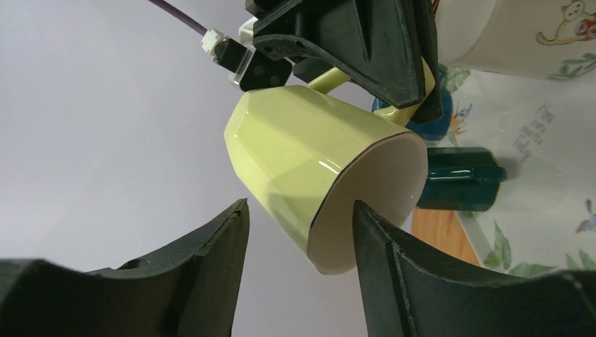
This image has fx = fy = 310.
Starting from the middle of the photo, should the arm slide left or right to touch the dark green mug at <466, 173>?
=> right
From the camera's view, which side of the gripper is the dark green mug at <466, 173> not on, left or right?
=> left
